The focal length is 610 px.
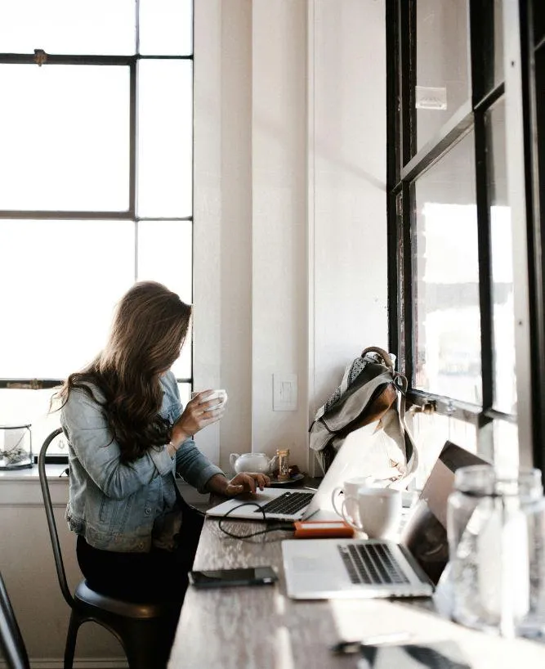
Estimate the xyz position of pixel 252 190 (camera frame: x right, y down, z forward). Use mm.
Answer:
(-76, -554, 2355)

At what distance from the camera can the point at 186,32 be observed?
257 centimetres

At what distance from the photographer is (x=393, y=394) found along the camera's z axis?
1805 mm

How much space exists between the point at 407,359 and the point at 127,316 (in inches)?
38.0

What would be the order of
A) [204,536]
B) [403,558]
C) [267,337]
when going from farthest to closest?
[267,337]
[204,536]
[403,558]

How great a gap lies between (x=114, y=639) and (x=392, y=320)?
63.2 inches

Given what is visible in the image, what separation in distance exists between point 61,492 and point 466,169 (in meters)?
1.83

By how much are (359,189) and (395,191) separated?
13 centimetres

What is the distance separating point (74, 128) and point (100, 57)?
320 mm

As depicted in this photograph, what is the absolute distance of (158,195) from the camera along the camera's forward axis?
254 centimetres

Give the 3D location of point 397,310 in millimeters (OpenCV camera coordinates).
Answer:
(460, -89, 2244)

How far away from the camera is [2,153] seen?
2.58m

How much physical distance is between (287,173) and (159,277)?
0.67 meters

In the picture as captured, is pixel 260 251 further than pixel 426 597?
Yes

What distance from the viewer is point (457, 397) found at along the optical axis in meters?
1.60

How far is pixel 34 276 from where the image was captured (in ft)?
8.39

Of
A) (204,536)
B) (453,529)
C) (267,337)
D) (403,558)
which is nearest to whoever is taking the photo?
(453,529)

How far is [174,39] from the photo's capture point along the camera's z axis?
2.57 meters

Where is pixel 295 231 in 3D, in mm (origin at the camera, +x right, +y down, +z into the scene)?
(88, -397, 2340)

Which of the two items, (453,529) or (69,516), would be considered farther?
(69,516)

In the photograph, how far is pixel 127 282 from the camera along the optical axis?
2.54 metres

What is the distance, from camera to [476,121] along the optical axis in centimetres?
143
